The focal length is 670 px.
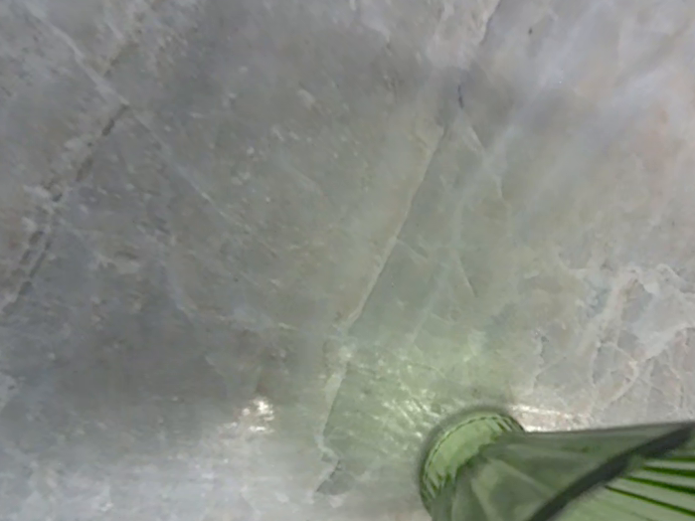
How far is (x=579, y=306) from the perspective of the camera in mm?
160

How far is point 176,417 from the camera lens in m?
0.146

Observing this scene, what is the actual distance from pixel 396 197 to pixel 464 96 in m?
0.025

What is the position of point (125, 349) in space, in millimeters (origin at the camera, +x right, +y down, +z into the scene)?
(-43, 17, 141)

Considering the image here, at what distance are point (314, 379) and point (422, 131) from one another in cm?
5.6

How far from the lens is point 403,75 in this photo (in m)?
0.141

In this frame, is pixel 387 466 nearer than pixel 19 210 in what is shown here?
No

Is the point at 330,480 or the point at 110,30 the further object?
the point at 330,480

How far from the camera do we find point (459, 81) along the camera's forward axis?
14.3 cm

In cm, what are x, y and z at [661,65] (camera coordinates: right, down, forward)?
(7.4, -4.2, 15.1)

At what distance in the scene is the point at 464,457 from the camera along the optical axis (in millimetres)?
157

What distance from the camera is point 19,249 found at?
0.441 ft

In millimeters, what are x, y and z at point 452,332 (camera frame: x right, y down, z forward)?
(25, 16, 154)

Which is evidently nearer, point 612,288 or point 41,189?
point 41,189

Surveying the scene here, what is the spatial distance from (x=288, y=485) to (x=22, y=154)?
8.3cm

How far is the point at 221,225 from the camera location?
140mm

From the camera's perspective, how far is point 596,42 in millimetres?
147

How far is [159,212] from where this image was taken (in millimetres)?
137

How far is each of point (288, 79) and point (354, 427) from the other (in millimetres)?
73
